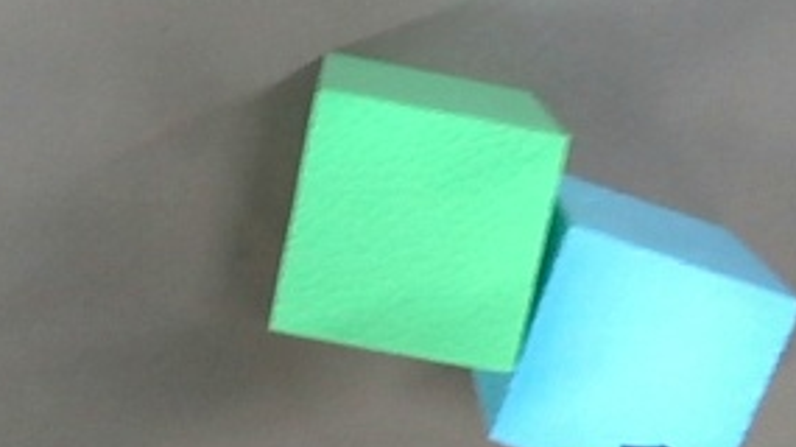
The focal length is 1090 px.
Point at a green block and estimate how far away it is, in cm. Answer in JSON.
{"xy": [431, 171], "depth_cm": 25.3}
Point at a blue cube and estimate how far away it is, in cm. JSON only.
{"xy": [660, 331], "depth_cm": 26.3}
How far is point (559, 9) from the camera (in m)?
0.306
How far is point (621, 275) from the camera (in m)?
0.260
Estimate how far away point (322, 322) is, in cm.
25.9
